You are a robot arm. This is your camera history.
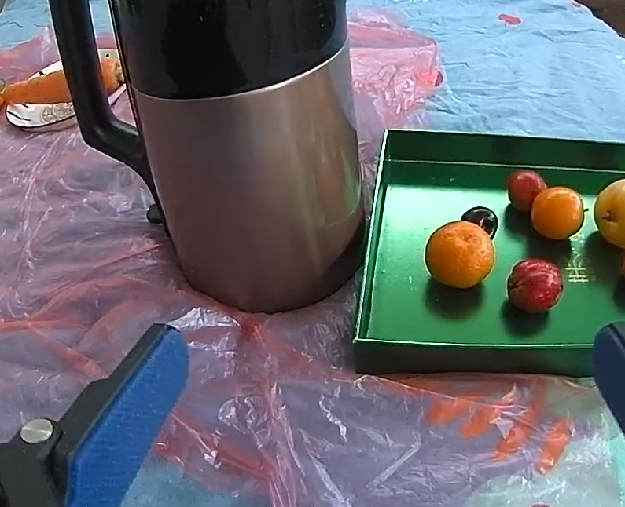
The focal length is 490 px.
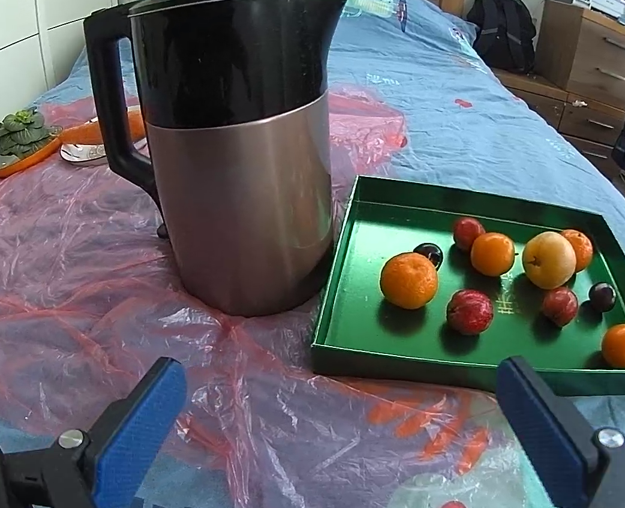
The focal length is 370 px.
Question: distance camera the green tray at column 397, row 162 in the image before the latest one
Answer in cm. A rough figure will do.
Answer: approximately 42 cm

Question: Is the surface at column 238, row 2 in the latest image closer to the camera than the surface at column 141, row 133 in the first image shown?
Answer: yes

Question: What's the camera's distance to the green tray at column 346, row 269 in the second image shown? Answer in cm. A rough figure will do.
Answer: approximately 32 cm

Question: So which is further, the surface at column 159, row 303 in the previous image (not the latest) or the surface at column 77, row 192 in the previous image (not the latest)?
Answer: the surface at column 77, row 192 in the previous image (not the latest)

